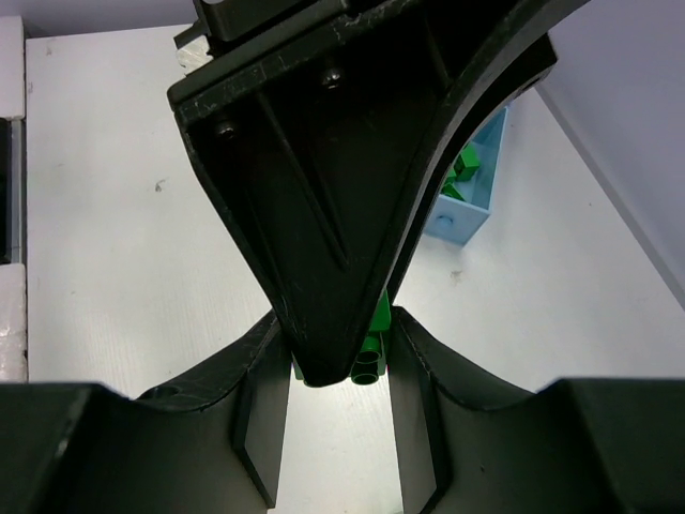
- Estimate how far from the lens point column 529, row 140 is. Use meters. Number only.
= 0.588
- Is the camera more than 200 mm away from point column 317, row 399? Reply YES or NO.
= YES
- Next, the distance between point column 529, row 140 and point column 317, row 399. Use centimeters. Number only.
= 45.4
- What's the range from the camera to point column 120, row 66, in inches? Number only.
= 22.2
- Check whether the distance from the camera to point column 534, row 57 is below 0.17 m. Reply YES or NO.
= YES
